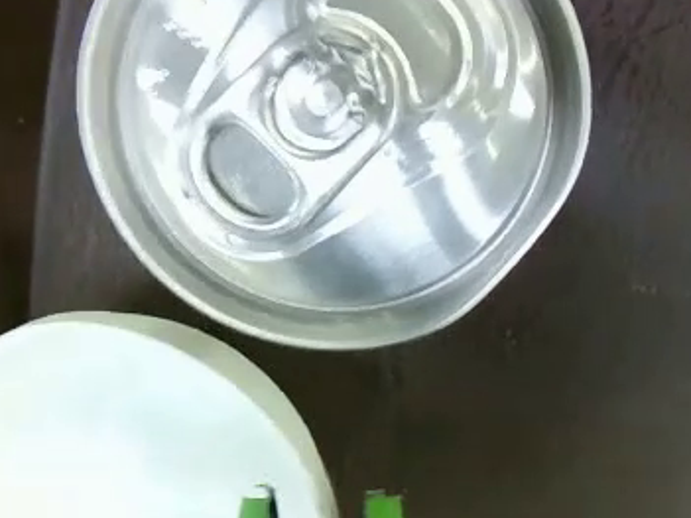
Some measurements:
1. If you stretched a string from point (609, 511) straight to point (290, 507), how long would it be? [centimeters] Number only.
11.2
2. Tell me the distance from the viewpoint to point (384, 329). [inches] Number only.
6.6
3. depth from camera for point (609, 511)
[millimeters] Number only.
205
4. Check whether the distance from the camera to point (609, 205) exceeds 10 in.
No
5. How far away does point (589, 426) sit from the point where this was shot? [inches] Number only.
7.8
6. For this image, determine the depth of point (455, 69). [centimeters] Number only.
16.1
